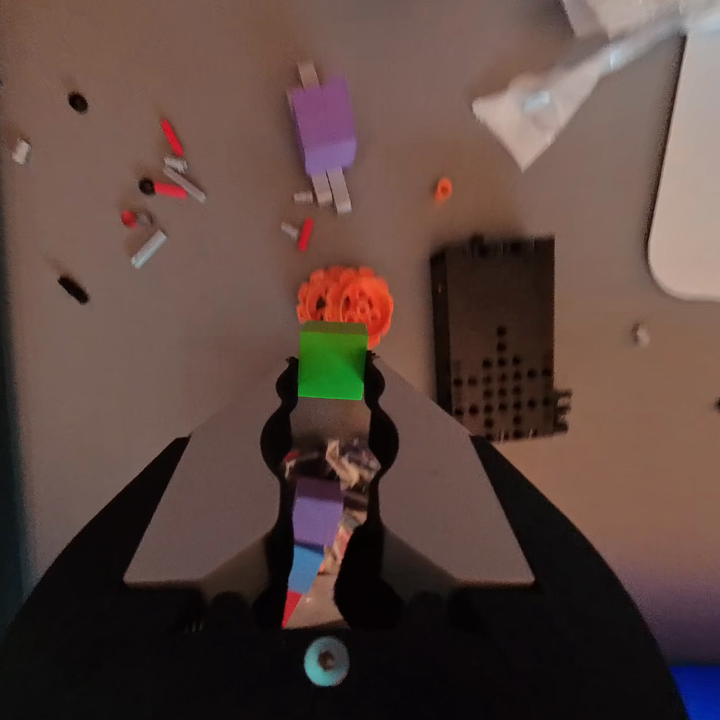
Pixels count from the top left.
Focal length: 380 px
Prompt: What's the camera depth reading for point (672, 75)?
Response: The camera is 23.3 centimeters from point (672, 75).

Prompt: What's the camera depth reading for point (714, 212)?
Response: The camera is 23.9 centimeters from point (714, 212).

Prompt: What's the camera depth reading for point (67, 365)?
Response: The camera is 20.3 centimeters from point (67, 365).

Prompt: What's the camera depth reading for point (267, 95)?
Response: The camera is 20.8 centimeters from point (267, 95).

Prompt: What's the camera depth reading for point (183, 59)?
Response: The camera is 20.2 centimeters from point (183, 59).

Prompt: What's the camera depth reading for point (445, 7)?
Response: The camera is 21.6 centimeters from point (445, 7).

Prompt: Where along the depth axis is point (491, 42), counting from the camera?
Response: Roughly 22.0 centimeters.

